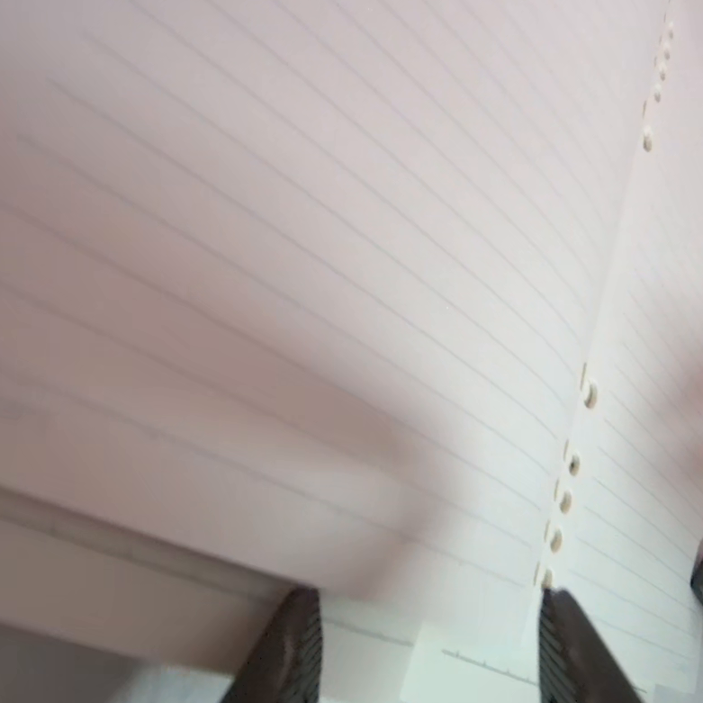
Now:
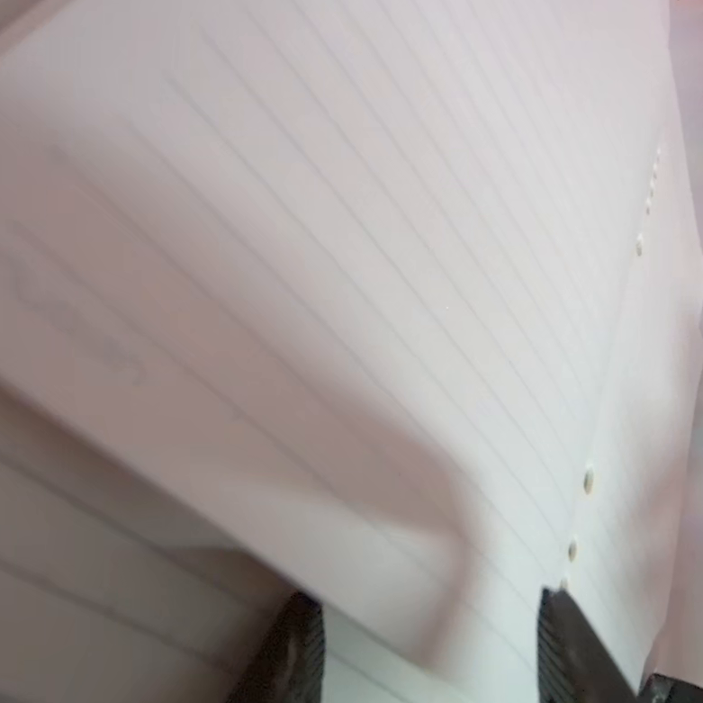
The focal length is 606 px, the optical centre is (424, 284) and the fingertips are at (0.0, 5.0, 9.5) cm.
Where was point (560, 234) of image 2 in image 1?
[531, 143]
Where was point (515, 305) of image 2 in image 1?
[475, 222]
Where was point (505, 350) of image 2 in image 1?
[466, 267]
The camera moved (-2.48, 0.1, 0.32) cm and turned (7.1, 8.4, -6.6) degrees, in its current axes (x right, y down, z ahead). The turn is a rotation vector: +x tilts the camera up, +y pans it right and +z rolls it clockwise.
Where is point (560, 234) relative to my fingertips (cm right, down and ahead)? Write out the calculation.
Match in image 1: (531, 143)
Lens distortion: small
With the camera's turn undone = (531, 143) rotated by (-7.1, -8.4, 6.6) degrees = (451, 230)
Disparity in x = 451 - 560 = -109 px
Pixels from centre = 451 - 424 = 27 px
Depth = (focal length * move right - pixels from centre * move ahead) / disparity = (606 * (-2.48) - 27 * 0.32) / (-109) = (-1502.88 - 8.64) / (-109) = -1511.52 / (-109) = 13.9 cm
Right of the camera = (x - centre x) * depth / focal length = (560 - 424) * 13.9 / 606 = 3.1 cm
Down from the camera = (y - centre y) * depth / focal length = (234 - 284) * 13.9 / 606 = -1.1 cm
From the fingertips = (right, down, depth) - fingertips = (3.1, -1.1, 13.9) - (0.0, 5.0, 9.5) = (3.1, -6.1, 4.4) cm
Would closing now pinch that exact spot? no
